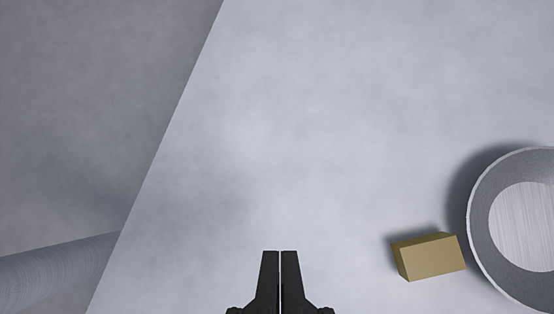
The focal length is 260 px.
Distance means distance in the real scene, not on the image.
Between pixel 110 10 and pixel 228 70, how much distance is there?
3.513 feet

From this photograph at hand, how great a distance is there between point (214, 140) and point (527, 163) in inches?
13.71

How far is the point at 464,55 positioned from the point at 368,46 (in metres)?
0.115

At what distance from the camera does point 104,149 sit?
0.972m

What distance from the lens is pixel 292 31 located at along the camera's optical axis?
0.328 metres

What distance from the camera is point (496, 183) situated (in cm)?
28.1

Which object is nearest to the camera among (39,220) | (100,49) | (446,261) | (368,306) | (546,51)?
(446,261)

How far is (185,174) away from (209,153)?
0.038 meters

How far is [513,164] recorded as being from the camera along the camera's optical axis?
0.903 ft

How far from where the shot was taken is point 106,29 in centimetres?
104.0

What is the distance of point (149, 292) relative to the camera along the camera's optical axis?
294mm

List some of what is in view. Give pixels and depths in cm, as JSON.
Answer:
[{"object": "plate", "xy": [517, 226], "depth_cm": 27.9}, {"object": "block", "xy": [428, 256], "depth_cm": 26.0}]

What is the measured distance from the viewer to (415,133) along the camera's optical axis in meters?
0.302

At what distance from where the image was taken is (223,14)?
1.102 ft

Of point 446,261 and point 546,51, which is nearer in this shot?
point 446,261

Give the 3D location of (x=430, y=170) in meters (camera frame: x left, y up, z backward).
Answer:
(-0.176, -0.015, -0.296)

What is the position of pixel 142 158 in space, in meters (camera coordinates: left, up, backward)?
(0.500, -0.006, -0.959)
